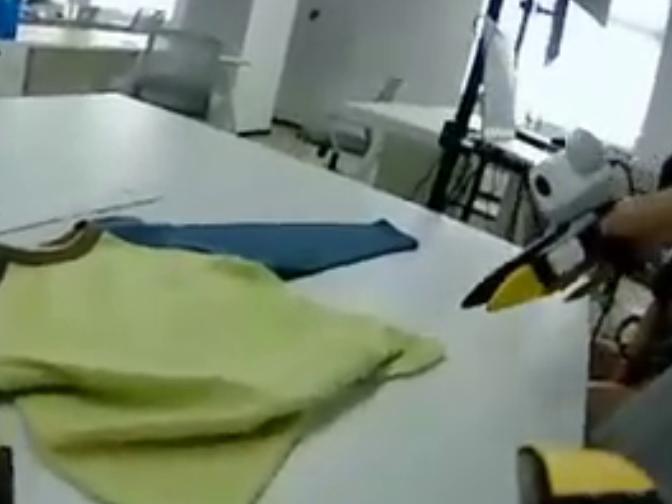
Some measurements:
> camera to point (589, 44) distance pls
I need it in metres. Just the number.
4.18
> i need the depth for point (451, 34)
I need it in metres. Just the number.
4.86
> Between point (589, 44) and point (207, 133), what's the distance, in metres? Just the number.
4.32
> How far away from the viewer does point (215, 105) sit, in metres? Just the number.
3.03
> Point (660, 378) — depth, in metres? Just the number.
0.42
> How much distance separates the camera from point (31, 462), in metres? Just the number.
0.25
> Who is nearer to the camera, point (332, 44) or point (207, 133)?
point (207, 133)
